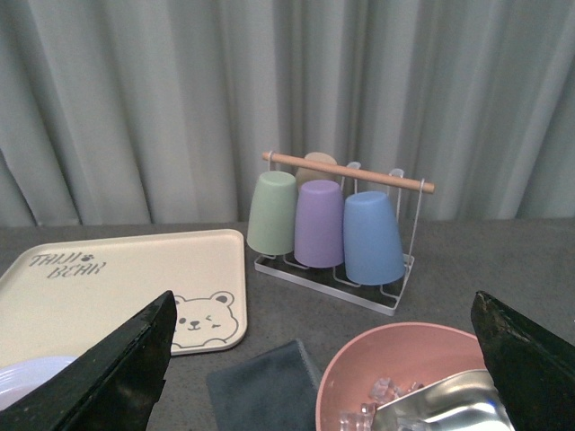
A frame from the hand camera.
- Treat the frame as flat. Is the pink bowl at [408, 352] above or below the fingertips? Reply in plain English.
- The pink bowl at [408, 352] appears below the fingertips in the frame.
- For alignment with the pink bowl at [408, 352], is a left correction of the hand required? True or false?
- False.
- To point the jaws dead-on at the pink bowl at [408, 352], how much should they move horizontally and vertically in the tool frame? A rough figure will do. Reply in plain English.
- You'd move 110 mm right and 220 mm down.
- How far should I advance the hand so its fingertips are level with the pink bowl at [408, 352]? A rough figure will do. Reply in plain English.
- Around 163 mm to go.
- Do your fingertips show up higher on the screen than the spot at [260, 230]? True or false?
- False.
